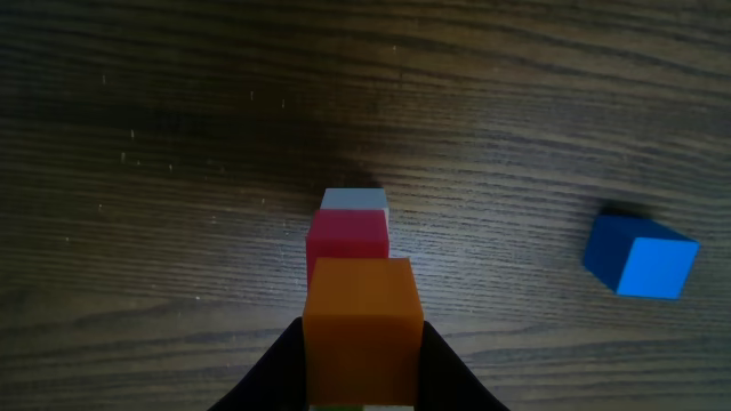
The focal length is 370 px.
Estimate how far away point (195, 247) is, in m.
0.172
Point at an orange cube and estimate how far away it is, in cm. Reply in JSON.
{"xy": [363, 314], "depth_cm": 8.1}
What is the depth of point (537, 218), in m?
0.167
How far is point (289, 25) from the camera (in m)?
0.142
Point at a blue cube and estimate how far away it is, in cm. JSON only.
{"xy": [641, 256], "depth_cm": 14.4}
